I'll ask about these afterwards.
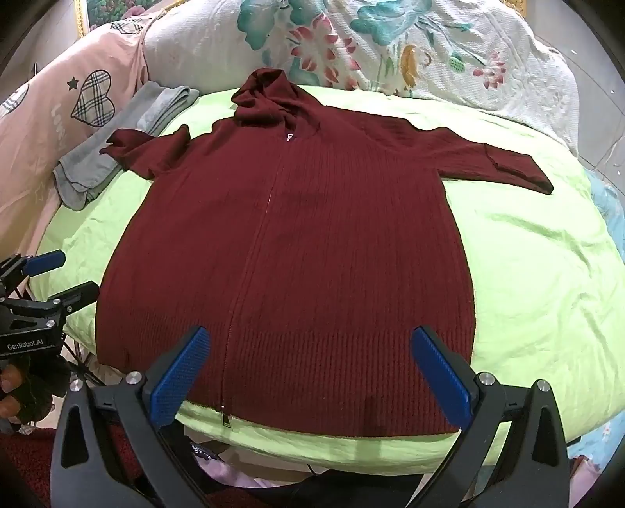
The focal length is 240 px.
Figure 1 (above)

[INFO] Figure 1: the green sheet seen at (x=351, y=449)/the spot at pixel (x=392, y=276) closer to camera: the green sheet seen at (x=351, y=449)
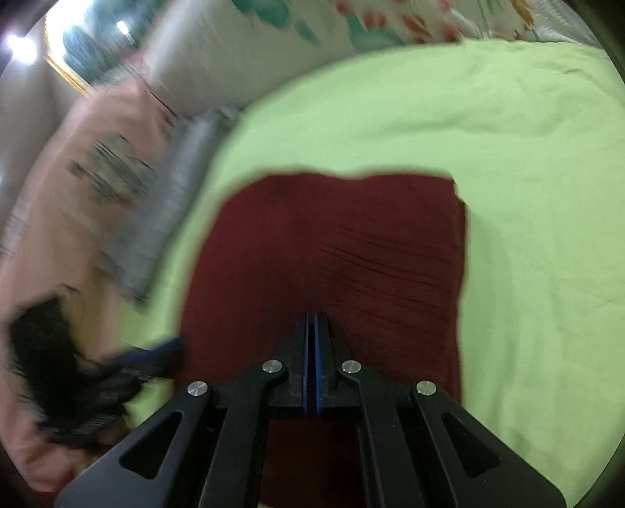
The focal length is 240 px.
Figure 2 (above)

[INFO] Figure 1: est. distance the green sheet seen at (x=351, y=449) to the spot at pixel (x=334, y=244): 19 centimetres
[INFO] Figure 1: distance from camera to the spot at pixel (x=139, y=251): 26 centimetres
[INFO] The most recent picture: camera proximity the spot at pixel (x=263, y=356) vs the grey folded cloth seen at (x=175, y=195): the spot at pixel (x=263, y=356)
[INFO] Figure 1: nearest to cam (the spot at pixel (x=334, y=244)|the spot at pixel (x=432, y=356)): the spot at pixel (x=432, y=356)
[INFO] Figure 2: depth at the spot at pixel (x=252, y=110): 46 centimetres
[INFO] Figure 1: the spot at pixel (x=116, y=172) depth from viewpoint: 43 centimetres
